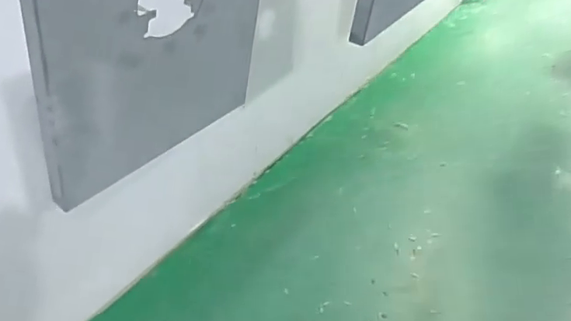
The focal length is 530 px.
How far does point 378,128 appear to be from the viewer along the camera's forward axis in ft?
7.339

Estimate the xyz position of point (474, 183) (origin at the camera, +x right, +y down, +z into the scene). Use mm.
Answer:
(644, 73, 2041)

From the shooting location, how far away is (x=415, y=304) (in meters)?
1.472

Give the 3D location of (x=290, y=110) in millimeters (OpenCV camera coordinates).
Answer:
(14, -183, 1949)

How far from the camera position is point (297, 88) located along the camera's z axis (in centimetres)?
192.7

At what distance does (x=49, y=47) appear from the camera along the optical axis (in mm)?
450

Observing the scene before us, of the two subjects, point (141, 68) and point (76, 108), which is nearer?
point (76, 108)

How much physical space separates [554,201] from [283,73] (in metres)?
0.935

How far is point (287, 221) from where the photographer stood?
1.745 m

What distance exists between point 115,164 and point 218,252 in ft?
3.274

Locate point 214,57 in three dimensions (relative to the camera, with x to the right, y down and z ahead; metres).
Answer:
(-0.092, -0.132, 0.669)

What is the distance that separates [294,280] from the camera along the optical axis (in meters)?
1.527

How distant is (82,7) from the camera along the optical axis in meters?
0.457

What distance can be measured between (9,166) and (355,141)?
4.485 ft

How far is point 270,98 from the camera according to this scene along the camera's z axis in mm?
1809

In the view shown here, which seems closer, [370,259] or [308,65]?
[370,259]

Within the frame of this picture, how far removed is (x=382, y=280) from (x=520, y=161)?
763 millimetres

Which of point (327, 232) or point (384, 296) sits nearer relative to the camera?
point (384, 296)

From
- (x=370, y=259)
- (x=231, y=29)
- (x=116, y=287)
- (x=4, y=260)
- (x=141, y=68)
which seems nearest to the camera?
(x=141, y=68)

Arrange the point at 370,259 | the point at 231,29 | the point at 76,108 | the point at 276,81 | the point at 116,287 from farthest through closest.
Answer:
1. the point at 276,81
2. the point at 370,259
3. the point at 116,287
4. the point at 231,29
5. the point at 76,108

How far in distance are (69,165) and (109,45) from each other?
14.5cm

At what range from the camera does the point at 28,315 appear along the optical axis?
1.158 metres

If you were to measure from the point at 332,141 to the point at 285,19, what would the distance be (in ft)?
1.900
